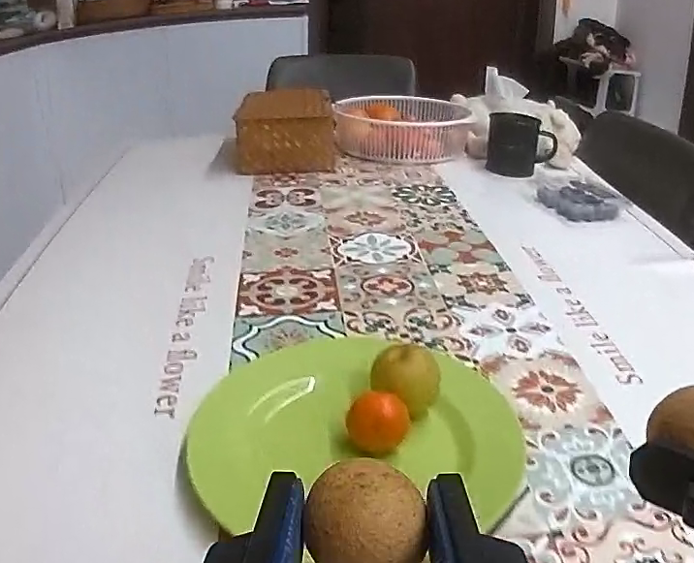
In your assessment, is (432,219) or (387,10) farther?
(387,10)

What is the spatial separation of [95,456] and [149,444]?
4.1 centimetres

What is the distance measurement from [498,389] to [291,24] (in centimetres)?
169.0

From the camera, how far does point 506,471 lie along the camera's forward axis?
34.4 centimetres

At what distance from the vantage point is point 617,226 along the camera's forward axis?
0.77 m

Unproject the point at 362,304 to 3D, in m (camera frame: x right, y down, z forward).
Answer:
(0.015, 0.022, 0.562)

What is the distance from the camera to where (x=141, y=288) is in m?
0.60

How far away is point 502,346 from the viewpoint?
50.2cm

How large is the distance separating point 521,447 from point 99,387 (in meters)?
0.33

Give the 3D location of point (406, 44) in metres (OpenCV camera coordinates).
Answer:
(0.237, -0.981, 2.312)

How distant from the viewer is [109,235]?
728 mm

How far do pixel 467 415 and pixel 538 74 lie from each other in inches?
86.05

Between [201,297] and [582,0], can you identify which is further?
[582,0]

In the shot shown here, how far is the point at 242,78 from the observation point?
188.3cm

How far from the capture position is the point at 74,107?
183.5 cm

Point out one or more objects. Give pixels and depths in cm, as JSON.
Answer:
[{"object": "patterned runner", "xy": [371, 262], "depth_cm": 64.5}, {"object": "greenish apple", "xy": [405, 375], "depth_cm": 38.9}, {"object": "green plate", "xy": [273, 446], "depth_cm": 38.4}, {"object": "wicker box", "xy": [287, 128], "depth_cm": 90.7}, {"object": "round brown fruit", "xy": [368, 522], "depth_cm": 9.9}]

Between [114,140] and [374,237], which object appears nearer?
[374,237]

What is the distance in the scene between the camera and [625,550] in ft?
0.99
